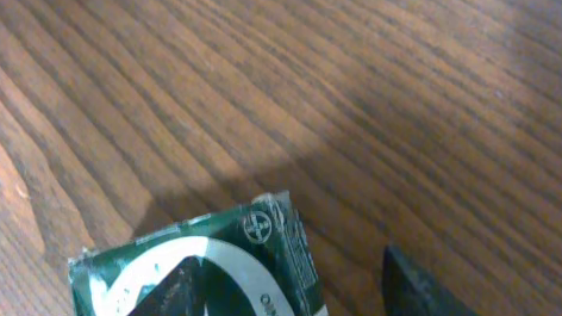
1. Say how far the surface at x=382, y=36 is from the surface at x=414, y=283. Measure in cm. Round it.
8
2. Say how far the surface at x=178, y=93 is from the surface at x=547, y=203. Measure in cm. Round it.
12
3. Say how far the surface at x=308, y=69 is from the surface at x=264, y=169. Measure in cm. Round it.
4
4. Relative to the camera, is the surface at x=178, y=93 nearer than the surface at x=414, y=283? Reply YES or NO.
NO
